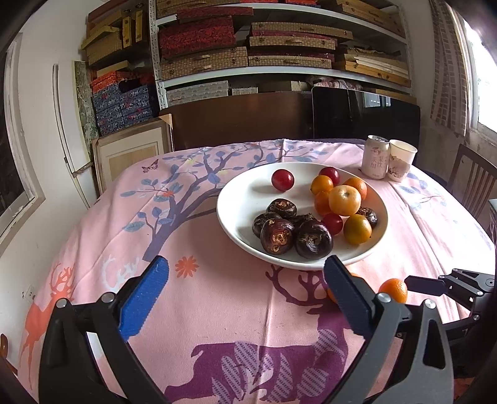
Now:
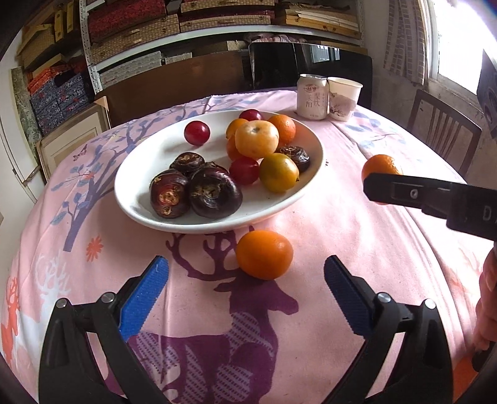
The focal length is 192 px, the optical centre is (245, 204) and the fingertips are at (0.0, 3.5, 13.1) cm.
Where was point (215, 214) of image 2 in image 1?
[312, 256]
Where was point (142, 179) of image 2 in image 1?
[239, 213]
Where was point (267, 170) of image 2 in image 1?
[351, 227]
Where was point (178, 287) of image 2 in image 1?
[277, 309]
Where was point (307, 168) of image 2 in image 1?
[375, 227]
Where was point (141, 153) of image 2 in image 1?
[234, 188]
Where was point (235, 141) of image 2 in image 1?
[329, 200]
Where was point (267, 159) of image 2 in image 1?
[352, 219]
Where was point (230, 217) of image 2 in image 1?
[322, 260]
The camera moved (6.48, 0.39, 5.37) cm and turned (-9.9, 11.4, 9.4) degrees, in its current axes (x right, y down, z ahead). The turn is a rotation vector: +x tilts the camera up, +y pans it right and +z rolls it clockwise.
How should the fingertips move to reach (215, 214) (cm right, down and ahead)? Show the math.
Match in image 1: (312, 256)
Lens distortion: too large to triangulate
Estimated depth ≈ 15.9 cm
Right of the camera = (x - centre x) · depth / focal length = (215 - 245) · 15.9 / 192 = -2.5 cm
Down from the camera = (y - centre y) · depth / focal length = (214 - 204) · 15.9 / 192 = 0.8 cm
From the fingertips = (right, down, depth) - fingertips = (-2.5, 0.8, 15.9) - (0.0, 3.5, 13.1) = (-2.5, -2.7, 2.8) cm
Would closing now pinch that exact spot? no
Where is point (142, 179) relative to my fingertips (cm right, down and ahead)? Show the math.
Match in image 1: (239, 213)
Lens distortion: too large to triangulate
Estimated depth ≈ 22.1 cm
Right of the camera ≈ -13.3 cm
Down from the camera ≈ -3.3 cm
From the fingertips = (right, down, depth) - fingertips = (-13.3, -3.3, 22.1) - (0.0, 3.5, 13.1) = (-13.3, -6.8, 9.0) cm
Would closing now pinch that exact spot? no
